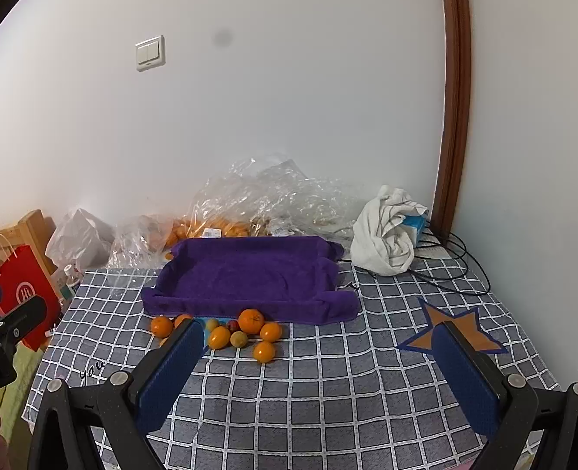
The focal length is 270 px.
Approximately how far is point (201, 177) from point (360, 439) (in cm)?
68.8

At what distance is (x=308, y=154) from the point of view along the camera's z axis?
26.28 inches

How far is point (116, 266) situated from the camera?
0.56 meters

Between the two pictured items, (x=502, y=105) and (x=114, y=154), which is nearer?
(x=502, y=105)

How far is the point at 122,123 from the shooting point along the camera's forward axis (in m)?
0.61

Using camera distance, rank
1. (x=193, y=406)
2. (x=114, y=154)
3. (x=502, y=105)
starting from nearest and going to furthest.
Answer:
(x=193, y=406)
(x=502, y=105)
(x=114, y=154)

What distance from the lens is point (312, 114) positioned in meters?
0.62

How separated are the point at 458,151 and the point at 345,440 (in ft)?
2.29

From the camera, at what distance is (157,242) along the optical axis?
0.61 metres

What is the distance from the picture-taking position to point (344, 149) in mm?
658

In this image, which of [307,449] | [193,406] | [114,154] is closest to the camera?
[307,449]

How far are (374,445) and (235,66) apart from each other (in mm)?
774

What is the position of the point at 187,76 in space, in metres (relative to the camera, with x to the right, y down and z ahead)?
(-0.268, -0.399, 0.563)

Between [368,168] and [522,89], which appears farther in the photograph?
[368,168]

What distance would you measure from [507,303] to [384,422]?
1.309ft

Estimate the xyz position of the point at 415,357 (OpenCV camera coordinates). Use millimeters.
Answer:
(187, 184, 339)

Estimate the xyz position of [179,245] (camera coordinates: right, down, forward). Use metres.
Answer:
(-0.261, 0.024, 0.597)

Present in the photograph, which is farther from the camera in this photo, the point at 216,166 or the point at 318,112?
the point at 216,166

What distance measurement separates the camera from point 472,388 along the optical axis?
6.1 cm

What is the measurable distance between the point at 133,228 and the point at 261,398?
52.6 cm

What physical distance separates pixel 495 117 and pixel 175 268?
0.79m

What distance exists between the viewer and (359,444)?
24.3cm

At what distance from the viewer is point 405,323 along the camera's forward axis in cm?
39.9
